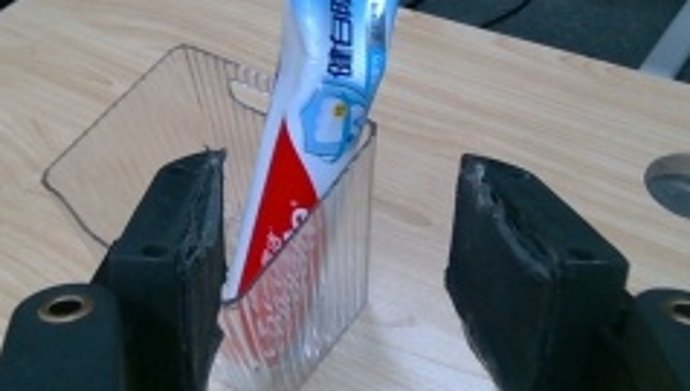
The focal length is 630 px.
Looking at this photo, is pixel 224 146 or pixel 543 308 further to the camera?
pixel 224 146

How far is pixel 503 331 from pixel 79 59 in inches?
18.40

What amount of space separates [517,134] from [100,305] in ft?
1.162

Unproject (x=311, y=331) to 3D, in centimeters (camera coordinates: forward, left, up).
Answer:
(27.1, 1.5, -5.8)

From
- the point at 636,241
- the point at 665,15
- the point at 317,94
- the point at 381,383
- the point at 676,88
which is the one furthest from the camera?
the point at 665,15

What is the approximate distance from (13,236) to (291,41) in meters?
0.243

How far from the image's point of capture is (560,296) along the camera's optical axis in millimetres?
75

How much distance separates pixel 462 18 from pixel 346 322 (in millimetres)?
1385

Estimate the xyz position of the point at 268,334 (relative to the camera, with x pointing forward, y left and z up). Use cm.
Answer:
(23.5, 2.9, -5.2)

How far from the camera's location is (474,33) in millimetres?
463

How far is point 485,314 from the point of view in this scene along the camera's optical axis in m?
0.093

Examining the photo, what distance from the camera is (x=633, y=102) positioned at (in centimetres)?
40.6

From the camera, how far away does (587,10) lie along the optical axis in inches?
61.32

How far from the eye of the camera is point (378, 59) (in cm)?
22.1

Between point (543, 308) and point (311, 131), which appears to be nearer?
point (543, 308)

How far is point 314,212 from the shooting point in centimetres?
22.0

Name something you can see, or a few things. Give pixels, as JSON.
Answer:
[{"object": "clear ribbed plastic holder", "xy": [300, 299]}]

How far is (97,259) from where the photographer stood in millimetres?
346
